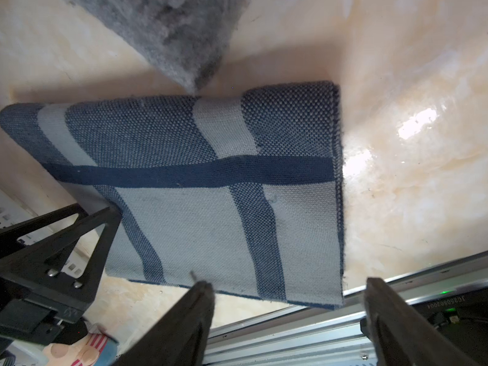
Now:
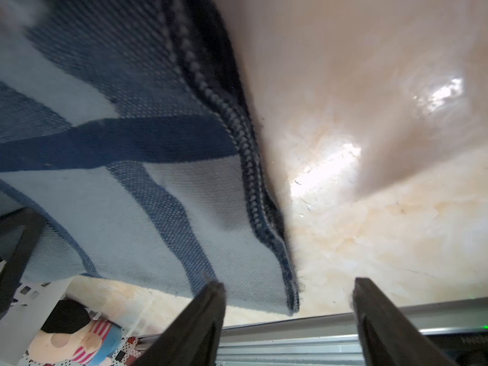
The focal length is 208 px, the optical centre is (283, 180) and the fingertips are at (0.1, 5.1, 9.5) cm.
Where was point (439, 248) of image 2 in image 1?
[400, 224]
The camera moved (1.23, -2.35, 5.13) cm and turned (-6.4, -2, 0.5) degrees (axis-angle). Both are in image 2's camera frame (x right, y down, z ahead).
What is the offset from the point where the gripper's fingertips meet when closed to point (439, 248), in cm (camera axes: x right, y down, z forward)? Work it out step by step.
In image 1: (400, 224)
Lens distortion: small
Without the rotation = (400, 224) rotated by (6.4, 2, -0.5) degrees = (408, 200)
Parallax in y = 200 - 248 = -48 px
Pixels from centre = 200 - 180 = 20 px
Depth = (focal length × move down - pixels from centre × move ahead) / parallax = (208 × (-2.35) - 20 × 5.13) / (-48) = (-488.8 - 102.6) / (-48) = -591.4 / (-48) = 12.3 cm
Right of the camera ≈ 9.3 cm
Down from the camera ≈ 3.8 cm
Offset = (right, down, depth) - fingertips = (9.3, 3.8, 12.3) - (0.1, 5.1, 9.5) = (9.2, -1.3, 2.8) cm
Would the fingertips close on that exact spot? no
